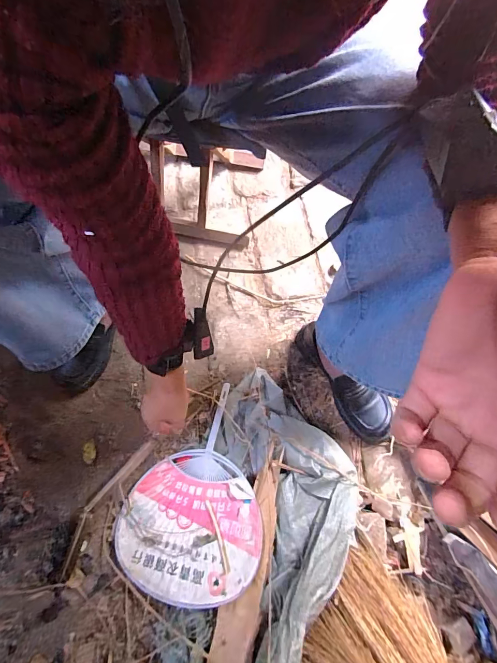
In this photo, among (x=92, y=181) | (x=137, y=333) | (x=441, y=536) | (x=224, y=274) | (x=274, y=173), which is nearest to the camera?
(x=92, y=181)

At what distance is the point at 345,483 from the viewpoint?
23.51 inches

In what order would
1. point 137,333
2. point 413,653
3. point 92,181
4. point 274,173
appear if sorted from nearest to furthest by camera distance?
point 92,181 < point 137,333 < point 413,653 < point 274,173

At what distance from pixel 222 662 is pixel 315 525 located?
21.4 cm

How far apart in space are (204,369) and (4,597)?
468mm

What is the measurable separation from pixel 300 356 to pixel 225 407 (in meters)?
0.182

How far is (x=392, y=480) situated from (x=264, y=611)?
0.956ft

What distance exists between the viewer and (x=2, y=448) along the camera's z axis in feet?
2.055

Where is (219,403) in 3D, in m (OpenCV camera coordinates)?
(-0.052, 0.130, 0.651)

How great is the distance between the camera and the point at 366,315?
46.8 centimetres

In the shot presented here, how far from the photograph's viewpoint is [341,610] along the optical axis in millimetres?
519

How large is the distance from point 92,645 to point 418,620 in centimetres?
47.3

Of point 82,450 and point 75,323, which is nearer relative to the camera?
point 75,323

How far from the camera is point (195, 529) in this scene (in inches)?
22.30

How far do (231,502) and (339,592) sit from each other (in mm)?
196

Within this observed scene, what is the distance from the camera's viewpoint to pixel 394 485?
0.638 metres

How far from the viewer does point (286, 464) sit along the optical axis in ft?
1.938

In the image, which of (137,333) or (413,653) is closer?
(137,333)

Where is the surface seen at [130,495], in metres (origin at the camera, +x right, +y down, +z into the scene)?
(-0.197, 0.272, 0.606)

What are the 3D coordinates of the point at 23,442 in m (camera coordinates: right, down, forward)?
(-0.395, 0.193, 0.631)

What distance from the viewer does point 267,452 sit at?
1.970 feet

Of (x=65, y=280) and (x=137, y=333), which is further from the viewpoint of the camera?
(x=65, y=280)

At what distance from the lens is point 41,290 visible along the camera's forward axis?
500 mm
